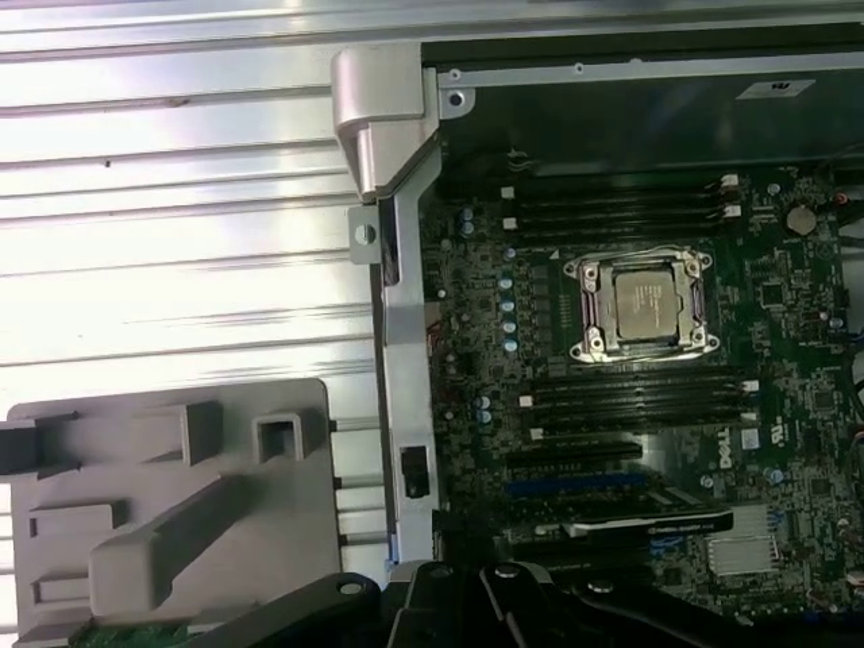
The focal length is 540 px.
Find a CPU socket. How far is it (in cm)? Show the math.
Location: (643, 297)
Edges: (582, 309), (703, 301)
Size in pixels = √((703 − 582)² + (309 − 301)²) = 121 px
Physical size ≈ 8.3 cm
Distance from the camera = focal length × physical size / size in pixels = 540 × 8.3 / 121 = 37.0 cm
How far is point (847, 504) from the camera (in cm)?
35.9
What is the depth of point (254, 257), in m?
0.375
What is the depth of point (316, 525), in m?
0.364
